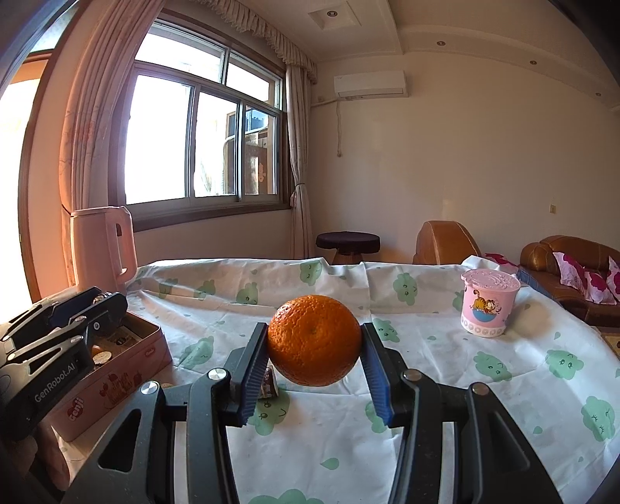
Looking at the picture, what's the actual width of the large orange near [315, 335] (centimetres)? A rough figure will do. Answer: About 4 centimetres
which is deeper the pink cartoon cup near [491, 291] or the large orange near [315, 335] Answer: The pink cartoon cup
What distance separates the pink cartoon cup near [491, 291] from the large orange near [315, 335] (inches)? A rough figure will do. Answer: About 12 inches
